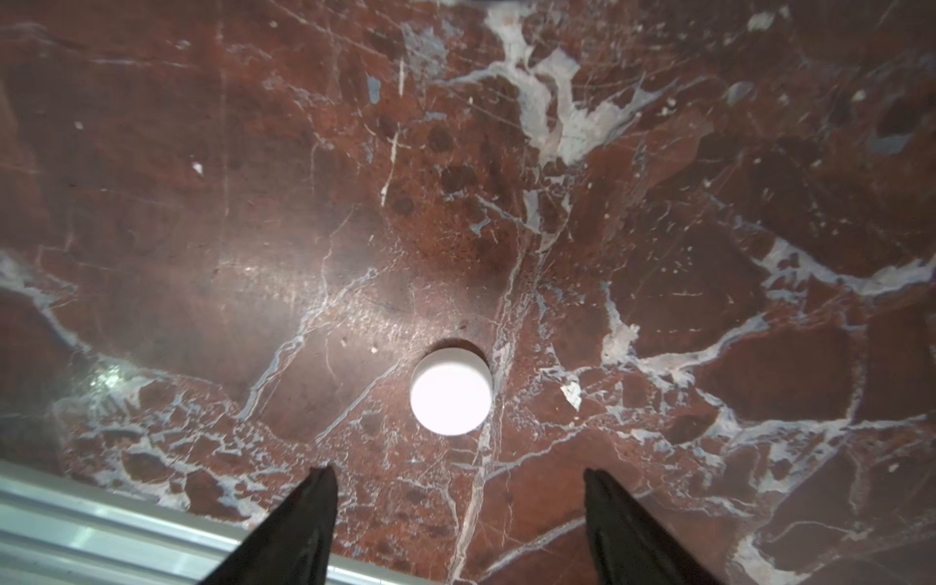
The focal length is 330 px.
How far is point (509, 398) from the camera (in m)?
0.171
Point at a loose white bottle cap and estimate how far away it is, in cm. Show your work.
Position in the image: (450, 392)
Opposite edges: (451, 348), (451, 435)
Span in the image = 435 - 348 = 87 px
True span ≈ 4.0 cm
Depth = focal length * true span / span in the image = 330 * 4.0 / 87 = 15.2 cm
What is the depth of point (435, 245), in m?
0.146
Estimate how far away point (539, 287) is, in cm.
15.3
